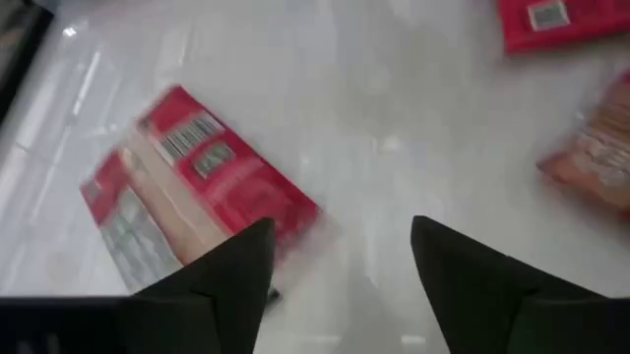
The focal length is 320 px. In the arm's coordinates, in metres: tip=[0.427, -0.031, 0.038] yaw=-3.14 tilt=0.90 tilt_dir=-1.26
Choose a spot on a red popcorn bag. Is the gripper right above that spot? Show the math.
Red popcorn bag: pixel (545, 24)
Spot straight below the gripper: (369, 259)
Offset right in the picture ≈ 0.088 m
Offset up in the picture ≈ 0.088 m
Picture right, in the arm's axes = (cos(yaw), sin(yaw)) = (cos(-3.14), sin(-3.14)) = (-1.000, -0.002)
Picture up, in the arm's axes = (-sin(yaw), cos(yaw)) = (0.002, -1.000)
Move = offset right × picture right + offset up × picture up = 0.088 × (-1.000, -0.002) + 0.088 × (0.002, -1.000) = (-0.088, -0.088) m
Goal = tip + move = (0.427, -0.031) + (-0.088, -0.088) = (0.339, -0.119) m
Length of the move = √((-0.088)² + (-0.088)²) = 0.124 m
Lined up (within 0.02 m)? 0.124 ≥ 0.02, so no
